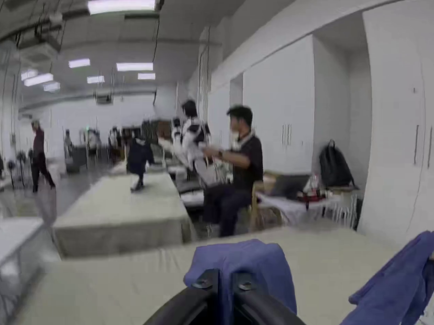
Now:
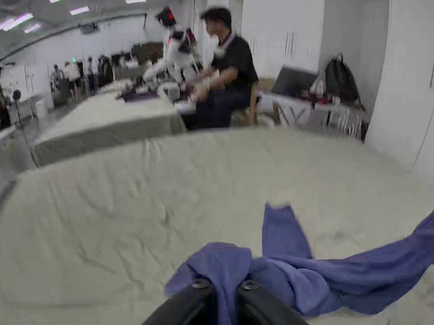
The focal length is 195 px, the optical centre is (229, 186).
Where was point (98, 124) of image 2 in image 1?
[114, 219]
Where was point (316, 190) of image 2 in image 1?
[303, 298]
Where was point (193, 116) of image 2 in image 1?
[199, 207]
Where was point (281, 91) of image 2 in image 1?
[279, 193]
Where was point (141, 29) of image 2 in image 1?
[150, 105]
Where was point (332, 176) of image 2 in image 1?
[320, 280]
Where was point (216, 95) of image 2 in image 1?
[224, 196]
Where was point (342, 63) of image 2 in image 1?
[334, 148]
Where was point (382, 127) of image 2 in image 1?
[373, 210]
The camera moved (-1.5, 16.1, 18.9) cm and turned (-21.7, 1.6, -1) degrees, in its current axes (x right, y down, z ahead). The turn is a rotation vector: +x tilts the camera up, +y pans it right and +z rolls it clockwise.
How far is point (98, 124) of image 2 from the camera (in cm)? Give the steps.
Match in image 1: (114, 219)
Lens distortion: too large to triangulate
Depth ~ 109.3 cm
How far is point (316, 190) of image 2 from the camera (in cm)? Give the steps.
Match in image 1: (303, 298)
Lens distortion: too large to triangulate
Depth ~ 60.4 cm
